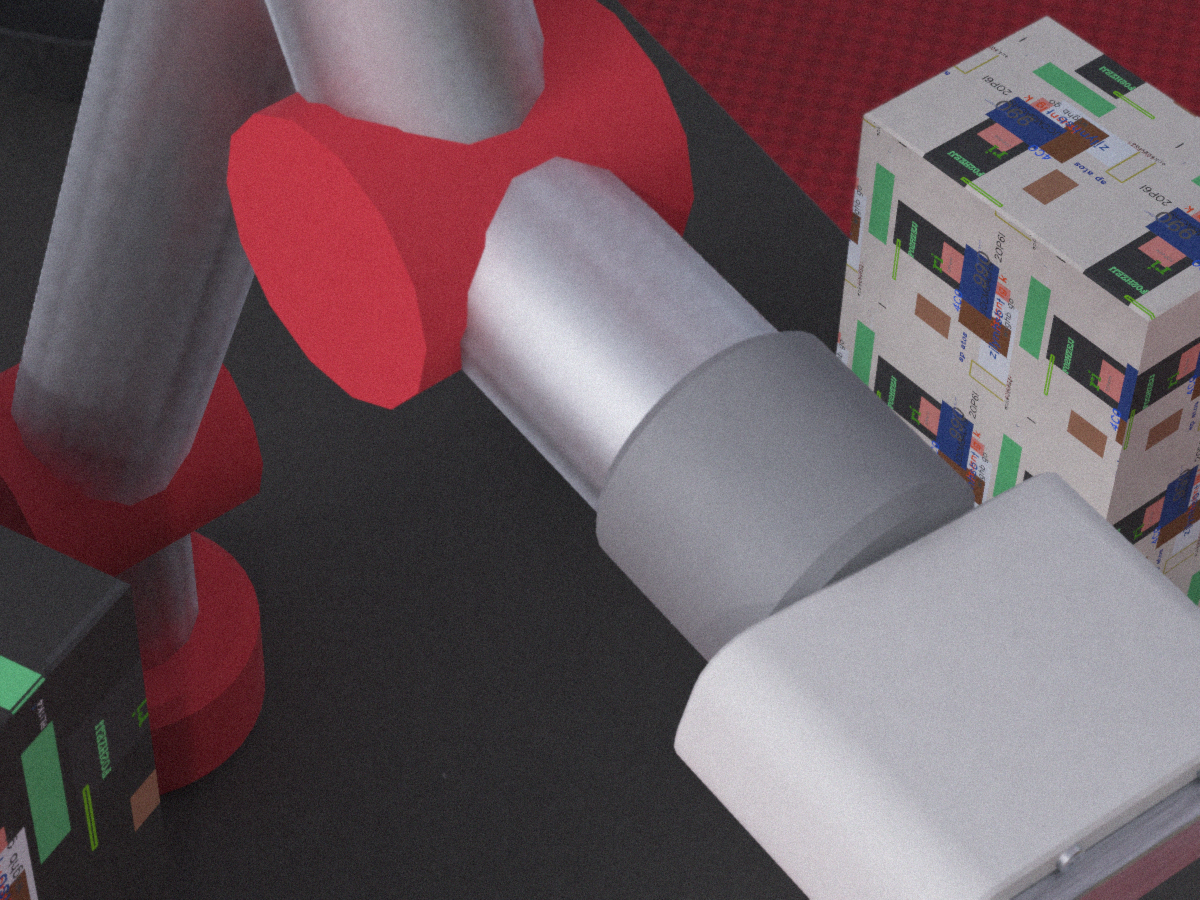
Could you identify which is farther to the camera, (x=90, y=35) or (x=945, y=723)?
(x=90, y=35)

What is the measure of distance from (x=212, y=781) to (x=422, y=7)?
338mm

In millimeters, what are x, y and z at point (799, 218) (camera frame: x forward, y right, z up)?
(950, 65, 75)

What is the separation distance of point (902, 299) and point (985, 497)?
0.190ft

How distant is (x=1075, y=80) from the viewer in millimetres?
753

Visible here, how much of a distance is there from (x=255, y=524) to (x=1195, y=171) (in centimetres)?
29.0

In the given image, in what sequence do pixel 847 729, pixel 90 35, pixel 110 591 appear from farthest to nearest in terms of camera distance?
pixel 90 35, pixel 110 591, pixel 847 729

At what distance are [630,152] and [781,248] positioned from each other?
415 millimetres

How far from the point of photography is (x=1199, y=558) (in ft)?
2.61

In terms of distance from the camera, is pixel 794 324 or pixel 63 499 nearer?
pixel 63 499

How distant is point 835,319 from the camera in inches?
36.09

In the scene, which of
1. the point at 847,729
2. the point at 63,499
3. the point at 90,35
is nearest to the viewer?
the point at 847,729

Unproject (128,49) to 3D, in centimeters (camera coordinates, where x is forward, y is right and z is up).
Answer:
(55.2, -8.9, 7.5)

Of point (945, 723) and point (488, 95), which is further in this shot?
point (488, 95)

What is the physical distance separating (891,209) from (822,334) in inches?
6.40

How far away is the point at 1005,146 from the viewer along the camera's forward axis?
0.73m

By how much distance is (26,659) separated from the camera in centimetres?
56.3

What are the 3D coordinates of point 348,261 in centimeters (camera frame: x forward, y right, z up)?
(51.9, -4.5, 3.3)

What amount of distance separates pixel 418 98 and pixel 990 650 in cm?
13.7

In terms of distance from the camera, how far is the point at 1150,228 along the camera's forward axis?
0.71 meters

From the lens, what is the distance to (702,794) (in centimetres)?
78.5

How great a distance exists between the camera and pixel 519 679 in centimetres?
81.1

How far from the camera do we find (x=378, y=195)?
503 mm
